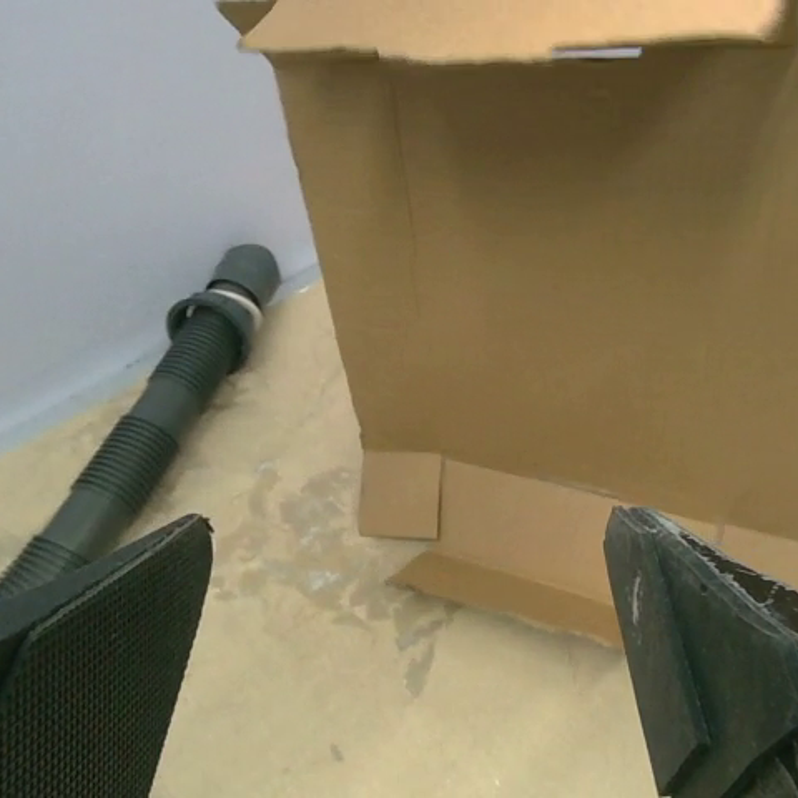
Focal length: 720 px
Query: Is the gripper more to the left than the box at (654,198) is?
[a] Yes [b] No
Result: a
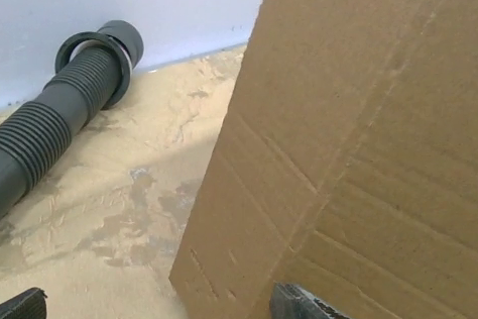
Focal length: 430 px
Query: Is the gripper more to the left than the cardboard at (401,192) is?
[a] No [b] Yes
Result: b
